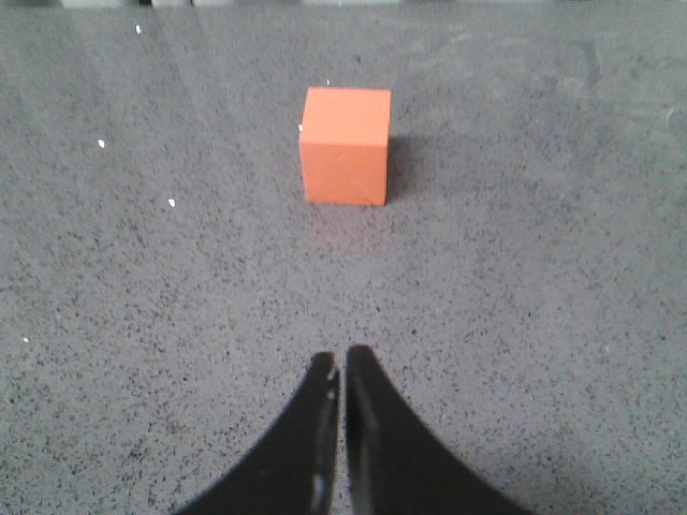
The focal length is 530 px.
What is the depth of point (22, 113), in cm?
46.9
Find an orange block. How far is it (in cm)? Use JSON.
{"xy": [345, 128], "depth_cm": 35.5}
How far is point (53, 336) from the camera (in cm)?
32.9
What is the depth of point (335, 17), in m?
0.566
